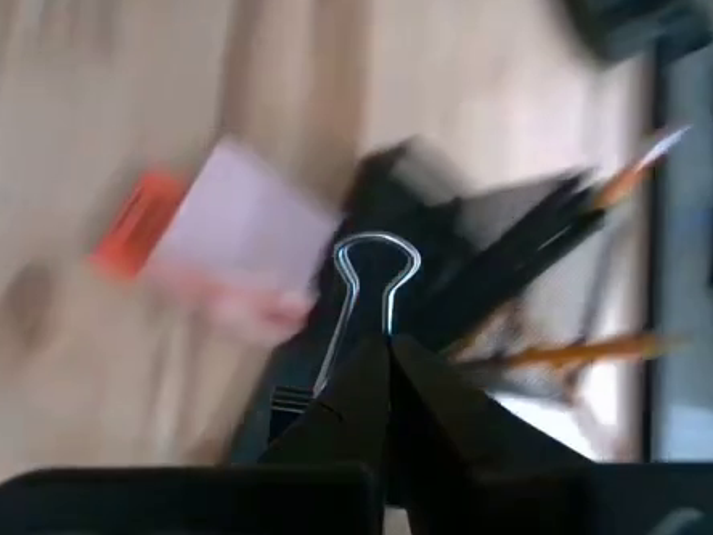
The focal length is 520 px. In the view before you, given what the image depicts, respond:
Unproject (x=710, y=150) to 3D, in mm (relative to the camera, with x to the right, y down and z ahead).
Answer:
(1704, -565, 2519)

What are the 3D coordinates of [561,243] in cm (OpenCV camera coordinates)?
(10.2, -1.2, 26.2)

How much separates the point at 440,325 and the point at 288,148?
0.126m

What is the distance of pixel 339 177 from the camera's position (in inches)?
11.20

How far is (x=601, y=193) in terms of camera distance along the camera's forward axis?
0.832ft

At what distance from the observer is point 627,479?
1.40 inches

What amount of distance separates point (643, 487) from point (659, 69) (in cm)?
56.5

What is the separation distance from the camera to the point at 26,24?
0.640ft

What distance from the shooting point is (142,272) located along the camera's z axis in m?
0.219

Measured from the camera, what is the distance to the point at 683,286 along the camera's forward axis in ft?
7.629

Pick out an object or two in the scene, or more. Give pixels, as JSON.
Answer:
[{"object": "small black binder clip", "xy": [358, 322]}]

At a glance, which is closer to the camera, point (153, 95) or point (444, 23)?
point (153, 95)

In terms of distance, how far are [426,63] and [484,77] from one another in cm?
5.4

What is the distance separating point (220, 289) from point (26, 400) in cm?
8.8

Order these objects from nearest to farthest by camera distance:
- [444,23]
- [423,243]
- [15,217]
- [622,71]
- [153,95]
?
1. [15,217]
2. [153,95]
3. [423,243]
4. [444,23]
5. [622,71]

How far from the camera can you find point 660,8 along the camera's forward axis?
435mm

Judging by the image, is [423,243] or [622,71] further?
[622,71]

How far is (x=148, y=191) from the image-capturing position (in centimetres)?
22.1
